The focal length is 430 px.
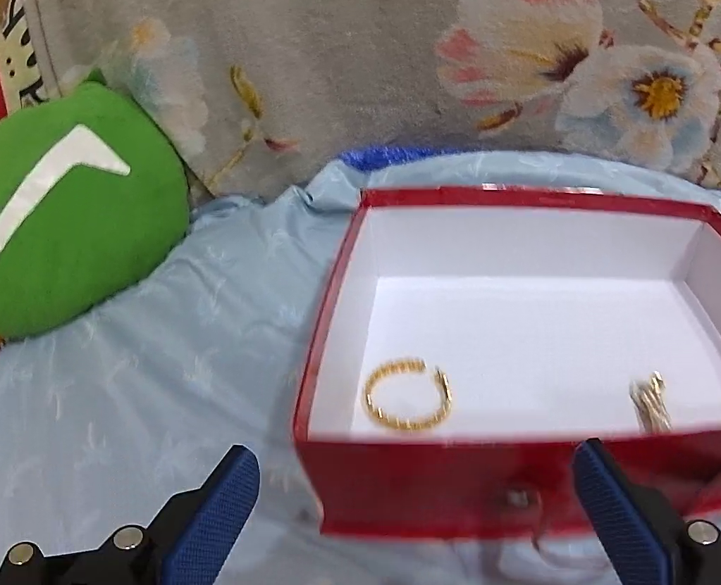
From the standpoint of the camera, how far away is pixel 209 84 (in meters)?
0.447

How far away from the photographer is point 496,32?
0.373 meters

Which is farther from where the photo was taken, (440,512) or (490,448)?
(440,512)

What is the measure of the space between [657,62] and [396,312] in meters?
0.398

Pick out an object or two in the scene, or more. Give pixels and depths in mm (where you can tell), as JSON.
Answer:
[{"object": "gold bangle", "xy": [408, 401]}, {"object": "red box", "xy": [553, 472], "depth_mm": 155}, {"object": "green round cushion", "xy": [53, 212], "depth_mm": 393}, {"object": "grey floral blanket", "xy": [483, 8], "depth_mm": 358}]

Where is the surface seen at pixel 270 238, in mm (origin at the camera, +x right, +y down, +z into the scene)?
(-92, -55, 438)

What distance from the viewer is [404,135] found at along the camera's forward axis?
48.8 cm

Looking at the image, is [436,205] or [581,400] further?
[436,205]

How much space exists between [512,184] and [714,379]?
0.973 ft

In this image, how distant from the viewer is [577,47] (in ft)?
1.193

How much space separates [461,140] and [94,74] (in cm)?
50.8

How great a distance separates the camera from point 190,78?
44.1 centimetres

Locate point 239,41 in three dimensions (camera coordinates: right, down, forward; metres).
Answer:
(-0.140, -0.276, 0.408)

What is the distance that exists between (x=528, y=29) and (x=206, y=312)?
1.393 feet

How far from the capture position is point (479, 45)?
0.389 m

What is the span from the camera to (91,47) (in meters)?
0.428

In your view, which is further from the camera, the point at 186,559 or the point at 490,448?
the point at 490,448

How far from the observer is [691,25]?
0.296m
